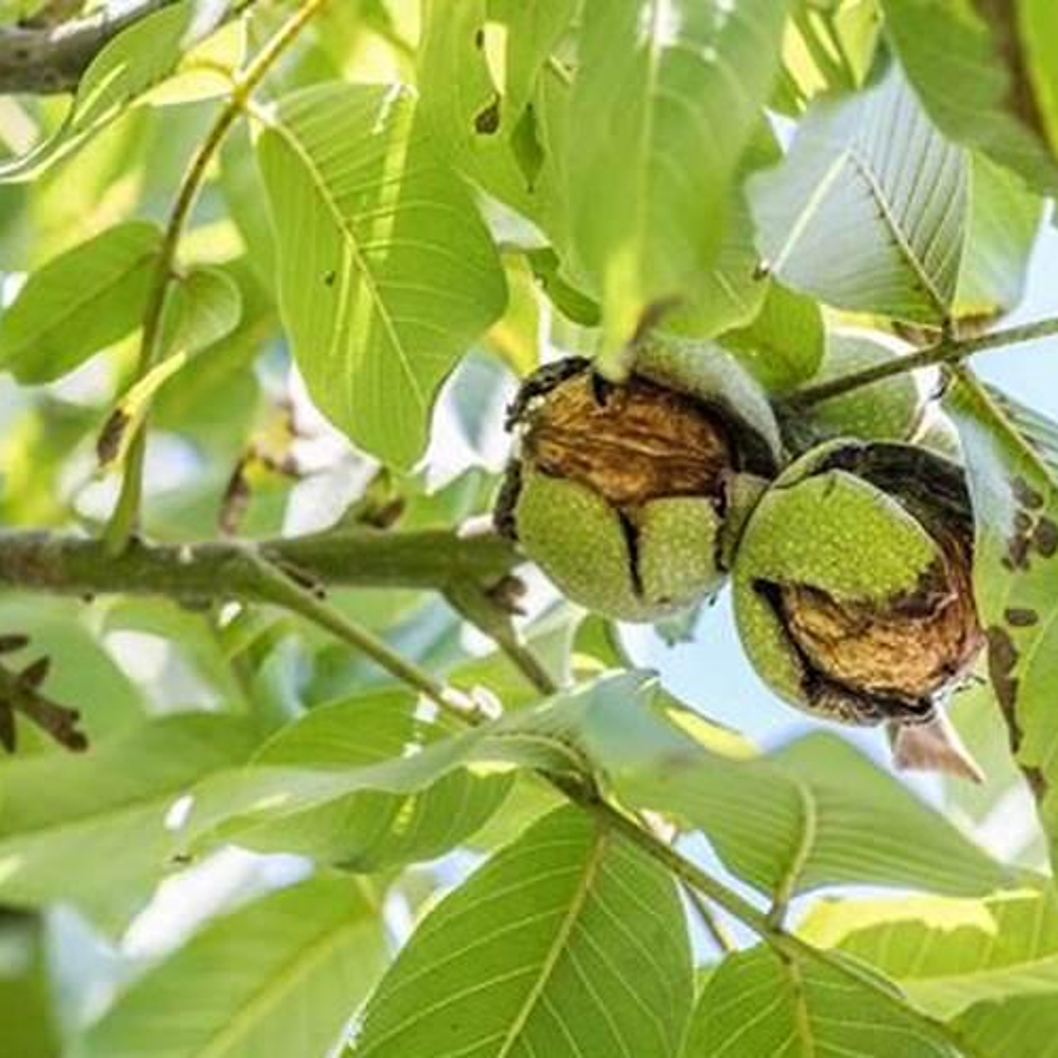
Prompt: how far between the thin twig at <589, 794> and the split walnut husk at <864, 589>
Tell me briefly.
Response: approx 6 centimetres

Prompt: Please determine how far apart the spot at pixel <741, 430> and the spot at pixel <951, 589> are. Tell me briefly.
Response: Just about 5 centimetres.

Prompt: What's the depth to the split walnut husk at <864, 589>? Tell me briefly.
Response: Around 68 centimetres.

Prompt: i need the depth for the thin twig at <589, 794>
Tell me briefly.
Response: Somewhere near 68 centimetres.

Prompt: Would the spot at pixel <972, 398> be more than 120 centimetres from the camera in this shot? Return a boolean.
Response: False

Prompt: Range to the spot at pixel <741, 430>? Tell me briefly.
Response: It's about 71 centimetres away.

Prompt: What distance is the spot at pixel <951, 589> from the camera at? Tell me briefly.
Response: 69 centimetres, roughly.

Prompt: i need the depth for the spot at pixel <913, 557>
Tell me briefly.
Response: 69 centimetres.

